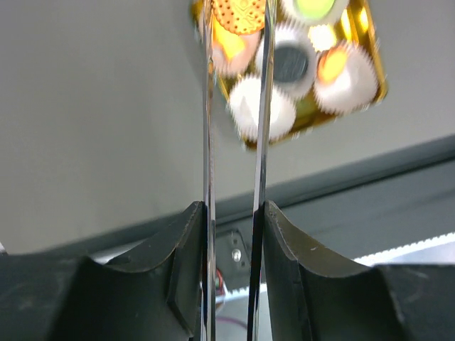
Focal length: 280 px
How far must the end effector move forward until its tips are level with the gold-lined tin at (354, 28)? In centimeters, please. Reply in plain English.
Answer:
23.6 centimeters forward.
If the gripper were to line up with the gold-lined tin at (354, 28), would it shift left or right? Reply in plain English.
Answer:
Looks like right.
